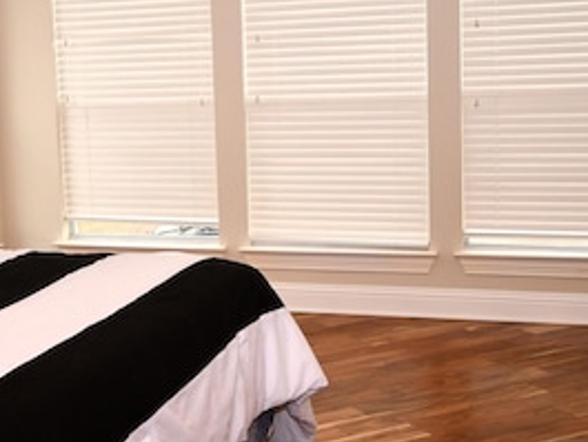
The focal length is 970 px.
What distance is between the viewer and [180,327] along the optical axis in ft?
7.79

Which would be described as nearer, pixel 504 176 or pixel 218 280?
pixel 218 280

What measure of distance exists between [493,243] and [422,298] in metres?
0.43

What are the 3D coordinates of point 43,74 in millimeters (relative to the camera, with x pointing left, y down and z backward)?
(1373, -801, -5183)

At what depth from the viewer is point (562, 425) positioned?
339cm

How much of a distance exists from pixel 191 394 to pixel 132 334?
0.21 metres

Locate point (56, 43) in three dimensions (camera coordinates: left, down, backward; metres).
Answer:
(1.29, -0.96, -5.14)

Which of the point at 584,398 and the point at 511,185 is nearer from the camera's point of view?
the point at 584,398

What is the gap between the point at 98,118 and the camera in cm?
517

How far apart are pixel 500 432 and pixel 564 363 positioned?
86cm

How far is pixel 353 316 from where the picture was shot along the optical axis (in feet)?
16.0

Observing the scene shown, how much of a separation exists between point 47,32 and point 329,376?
2519mm

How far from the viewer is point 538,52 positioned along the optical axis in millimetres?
4518

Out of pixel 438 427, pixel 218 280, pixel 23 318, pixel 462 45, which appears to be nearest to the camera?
pixel 23 318

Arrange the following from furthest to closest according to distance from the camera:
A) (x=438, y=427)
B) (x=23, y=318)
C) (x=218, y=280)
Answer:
1. (x=438, y=427)
2. (x=218, y=280)
3. (x=23, y=318)

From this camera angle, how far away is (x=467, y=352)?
4.23 m

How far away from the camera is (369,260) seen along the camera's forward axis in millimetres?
4871

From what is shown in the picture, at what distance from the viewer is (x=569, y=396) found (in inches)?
145

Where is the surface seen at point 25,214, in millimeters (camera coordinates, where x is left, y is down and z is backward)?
(1516, -36, -5363)

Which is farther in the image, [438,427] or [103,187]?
[103,187]

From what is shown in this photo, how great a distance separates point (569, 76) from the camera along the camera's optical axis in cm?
450

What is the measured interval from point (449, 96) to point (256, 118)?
973 mm

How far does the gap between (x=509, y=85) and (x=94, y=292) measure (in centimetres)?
267
